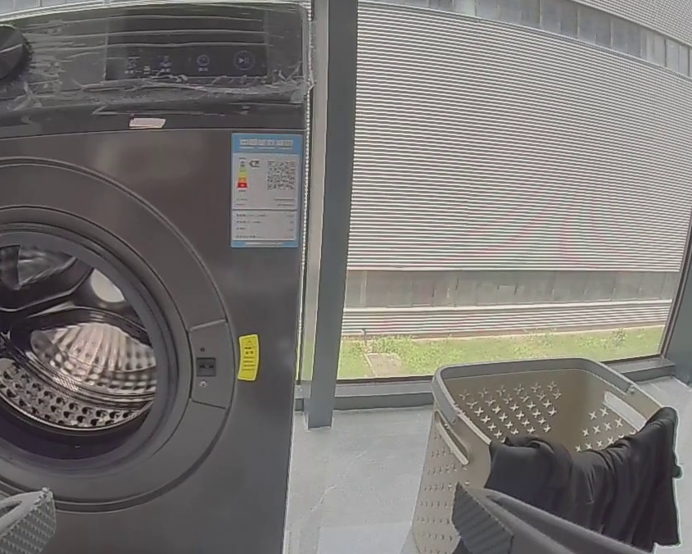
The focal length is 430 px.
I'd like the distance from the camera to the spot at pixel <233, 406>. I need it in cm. About 44.9 centimeters.
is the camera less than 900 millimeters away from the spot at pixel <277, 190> yes
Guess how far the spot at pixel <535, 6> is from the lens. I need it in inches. Its depth is about 42.1 inches.
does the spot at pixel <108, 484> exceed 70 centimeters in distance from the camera no
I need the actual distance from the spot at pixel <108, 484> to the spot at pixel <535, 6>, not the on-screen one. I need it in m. Approximately 1.462 meters.
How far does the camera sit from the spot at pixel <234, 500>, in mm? Estimated at 489 millimeters.
